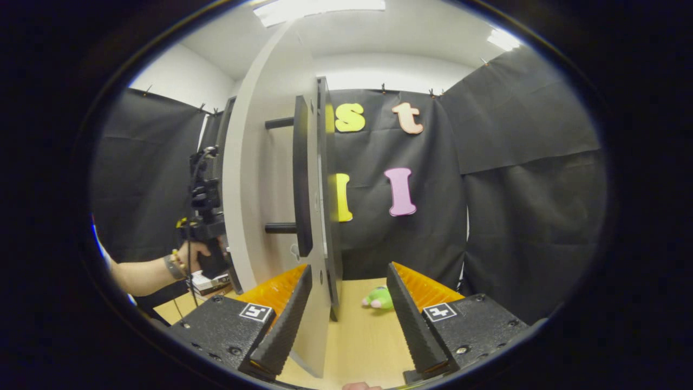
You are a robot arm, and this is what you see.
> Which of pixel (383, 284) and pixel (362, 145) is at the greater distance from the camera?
Pixel (362, 145) lies farther out.
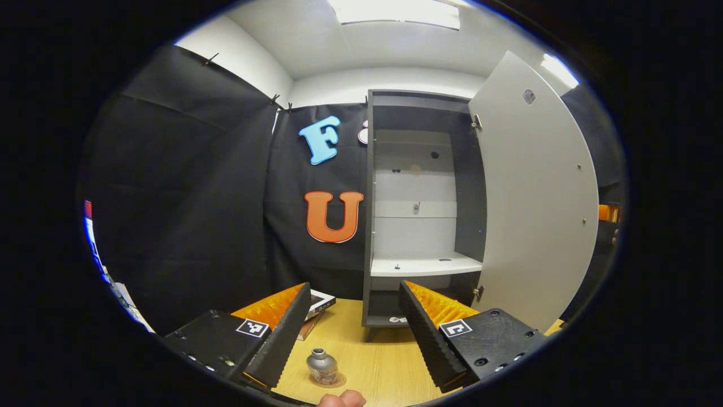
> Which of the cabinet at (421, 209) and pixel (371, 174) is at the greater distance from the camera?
The cabinet at (421, 209) lies farther out.
